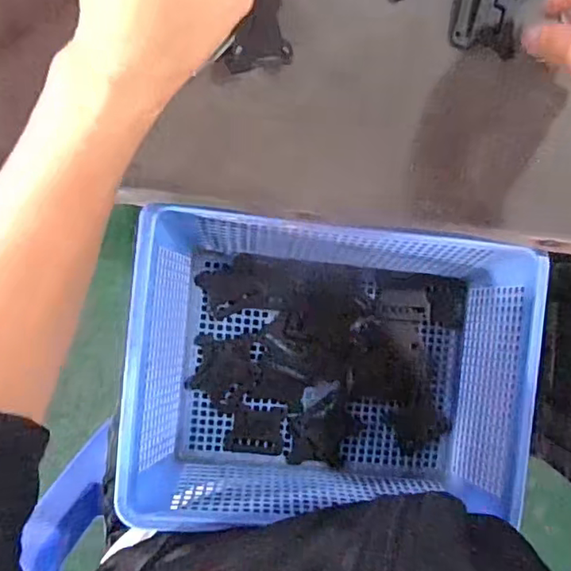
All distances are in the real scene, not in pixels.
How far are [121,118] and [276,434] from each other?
12.66 inches

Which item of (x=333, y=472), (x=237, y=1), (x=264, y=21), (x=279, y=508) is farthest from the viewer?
(x=333, y=472)

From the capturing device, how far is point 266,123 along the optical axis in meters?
0.388

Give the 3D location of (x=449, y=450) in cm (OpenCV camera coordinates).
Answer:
(15.3, 15.4, 50.9)

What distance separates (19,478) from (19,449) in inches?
0.58

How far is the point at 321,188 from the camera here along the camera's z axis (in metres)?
0.396

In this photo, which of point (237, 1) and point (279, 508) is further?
point (279, 508)

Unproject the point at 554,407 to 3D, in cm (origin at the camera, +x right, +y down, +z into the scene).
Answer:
(39.5, 17.8, 79.5)

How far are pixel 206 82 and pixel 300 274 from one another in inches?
7.46

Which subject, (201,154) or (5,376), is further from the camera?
(201,154)

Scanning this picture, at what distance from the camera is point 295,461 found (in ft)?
1.658

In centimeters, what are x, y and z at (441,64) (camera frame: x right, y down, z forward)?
(10.5, -14.5, 38.8)

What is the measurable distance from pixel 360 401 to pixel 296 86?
27.6cm

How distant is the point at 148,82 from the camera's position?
271 mm

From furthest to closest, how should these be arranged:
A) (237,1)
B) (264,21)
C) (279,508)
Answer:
(279,508) → (264,21) → (237,1)

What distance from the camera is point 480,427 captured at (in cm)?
47.2

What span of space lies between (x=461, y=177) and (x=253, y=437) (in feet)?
0.930

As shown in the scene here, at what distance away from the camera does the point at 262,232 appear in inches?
20.03

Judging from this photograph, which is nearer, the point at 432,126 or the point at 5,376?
the point at 5,376

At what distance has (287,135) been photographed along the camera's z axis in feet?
1.282

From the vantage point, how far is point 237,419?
1.662ft

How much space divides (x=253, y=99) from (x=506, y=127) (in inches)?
6.72

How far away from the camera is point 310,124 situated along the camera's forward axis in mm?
390
